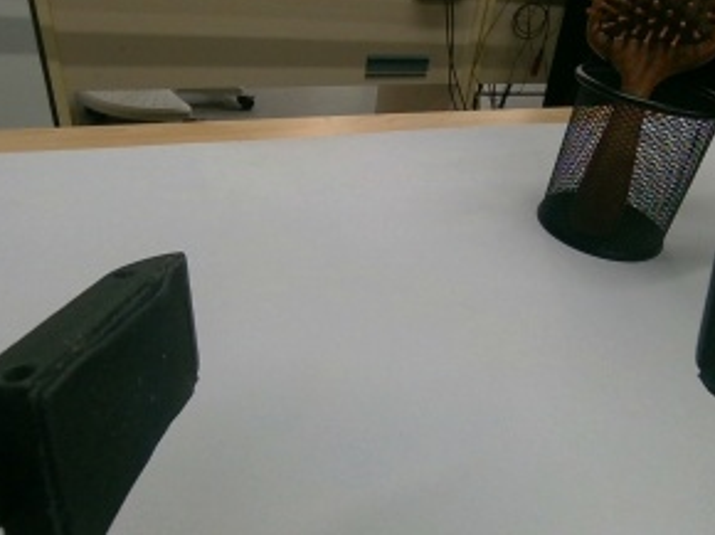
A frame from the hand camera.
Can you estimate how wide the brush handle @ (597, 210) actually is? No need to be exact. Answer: Approx. 2 cm.
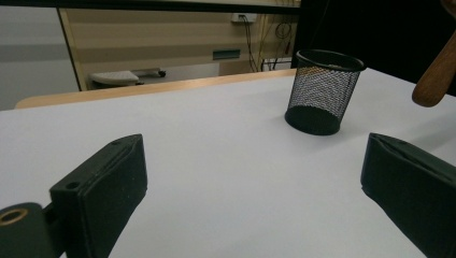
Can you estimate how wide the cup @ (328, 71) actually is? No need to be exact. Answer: Approx. 8 cm.
